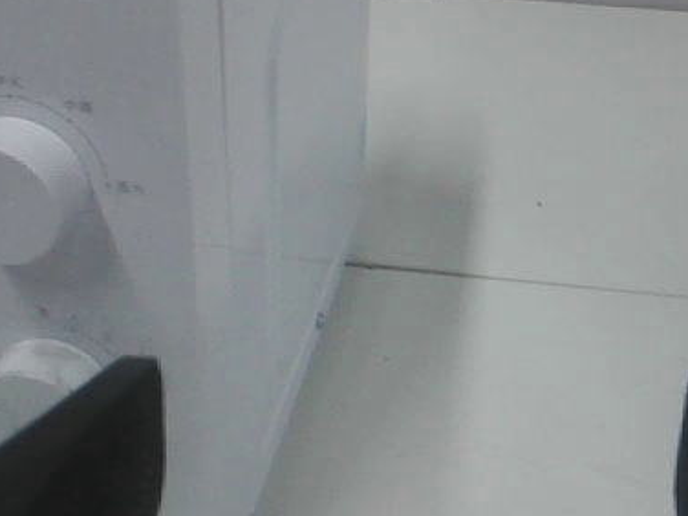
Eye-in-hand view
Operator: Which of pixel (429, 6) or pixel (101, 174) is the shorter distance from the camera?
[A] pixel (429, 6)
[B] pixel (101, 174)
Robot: B
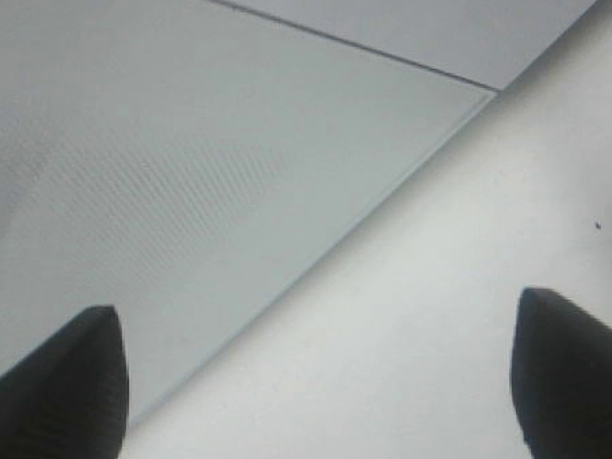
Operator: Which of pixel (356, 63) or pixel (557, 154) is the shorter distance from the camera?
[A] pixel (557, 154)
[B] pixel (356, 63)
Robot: B
